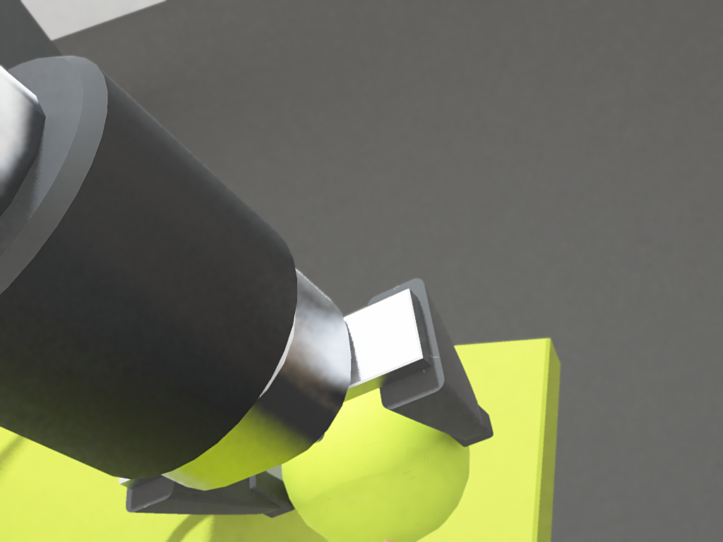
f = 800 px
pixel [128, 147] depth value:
145 mm
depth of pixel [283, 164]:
2257 mm
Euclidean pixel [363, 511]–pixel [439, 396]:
61 mm
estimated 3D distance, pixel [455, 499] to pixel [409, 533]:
18 mm
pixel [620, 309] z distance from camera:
1466 mm
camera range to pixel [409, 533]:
250 mm
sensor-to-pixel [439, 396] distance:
200 mm
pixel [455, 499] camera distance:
254 mm
